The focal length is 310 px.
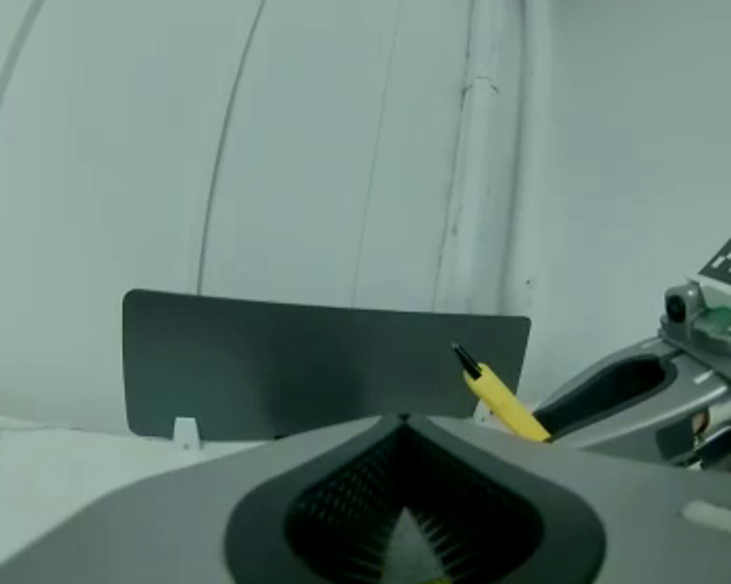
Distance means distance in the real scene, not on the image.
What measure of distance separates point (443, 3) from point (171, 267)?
0.906 metres

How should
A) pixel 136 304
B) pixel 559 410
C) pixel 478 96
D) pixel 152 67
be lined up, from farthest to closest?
pixel 478 96
pixel 152 67
pixel 136 304
pixel 559 410

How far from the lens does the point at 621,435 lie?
114 mm

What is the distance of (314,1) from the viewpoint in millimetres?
516

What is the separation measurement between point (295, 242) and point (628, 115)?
0.955m

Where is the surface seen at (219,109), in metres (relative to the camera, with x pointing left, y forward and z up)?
(0.278, 0.502, 0.329)

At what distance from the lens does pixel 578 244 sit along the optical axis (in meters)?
0.773

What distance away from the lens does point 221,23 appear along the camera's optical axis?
46.6 cm

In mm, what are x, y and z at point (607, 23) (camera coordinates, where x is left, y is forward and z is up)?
(-776, 628, 873)

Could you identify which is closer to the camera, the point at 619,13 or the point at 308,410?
the point at 308,410

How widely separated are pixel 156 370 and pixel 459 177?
0.680m

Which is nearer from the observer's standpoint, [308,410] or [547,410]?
[547,410]

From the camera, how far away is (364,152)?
61.6 centimetres

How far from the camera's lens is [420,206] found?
68.1 cm

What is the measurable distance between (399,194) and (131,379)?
1.963 ft

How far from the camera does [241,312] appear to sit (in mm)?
457

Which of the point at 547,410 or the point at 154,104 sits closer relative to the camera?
the point at 547,410

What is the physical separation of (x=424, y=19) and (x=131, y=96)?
68.0 centimetres

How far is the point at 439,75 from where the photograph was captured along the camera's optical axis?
645mm

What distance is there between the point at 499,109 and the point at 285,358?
80.4cm

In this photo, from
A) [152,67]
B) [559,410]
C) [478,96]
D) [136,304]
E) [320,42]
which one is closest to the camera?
[559,410]

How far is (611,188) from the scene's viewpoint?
2.232 feet

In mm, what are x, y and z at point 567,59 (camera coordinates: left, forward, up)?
(-687, 775, 801)
